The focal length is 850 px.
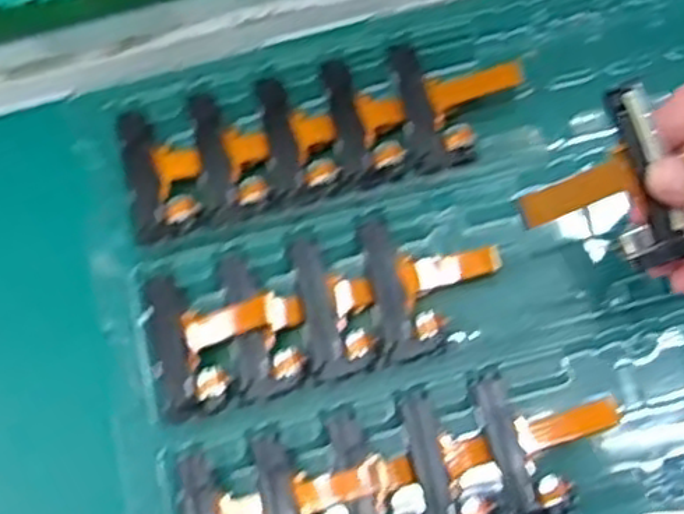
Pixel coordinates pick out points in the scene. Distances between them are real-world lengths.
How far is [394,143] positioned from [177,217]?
0.106 meters

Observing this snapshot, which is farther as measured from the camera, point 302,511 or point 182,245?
point 182,245

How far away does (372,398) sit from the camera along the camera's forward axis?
378 mm

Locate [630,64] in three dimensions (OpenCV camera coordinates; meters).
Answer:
(0.149, -0.100, 0.421)

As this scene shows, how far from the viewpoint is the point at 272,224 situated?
16.00 inches

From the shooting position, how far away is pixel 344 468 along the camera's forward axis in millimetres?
374

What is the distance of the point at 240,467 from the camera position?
383 mm

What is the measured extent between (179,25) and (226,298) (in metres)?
0.154

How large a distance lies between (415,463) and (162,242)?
15.5 centimetres

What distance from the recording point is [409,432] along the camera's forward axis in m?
0.371

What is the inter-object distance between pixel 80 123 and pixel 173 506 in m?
0.185

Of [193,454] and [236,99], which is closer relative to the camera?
[193,454]

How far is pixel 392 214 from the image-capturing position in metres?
0.398

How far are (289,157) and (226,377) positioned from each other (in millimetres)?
107

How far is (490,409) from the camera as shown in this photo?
366 millimetres

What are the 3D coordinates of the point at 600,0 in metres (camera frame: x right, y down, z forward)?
(0.131, -0.130, 0.415)

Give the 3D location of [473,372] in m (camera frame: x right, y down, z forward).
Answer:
(0.058, 0.050, 0.368)

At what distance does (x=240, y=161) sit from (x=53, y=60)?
126 millimetres

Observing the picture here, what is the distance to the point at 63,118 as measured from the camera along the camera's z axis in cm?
44.1

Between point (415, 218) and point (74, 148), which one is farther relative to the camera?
point (74, 148)

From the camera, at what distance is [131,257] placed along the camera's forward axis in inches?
16.38
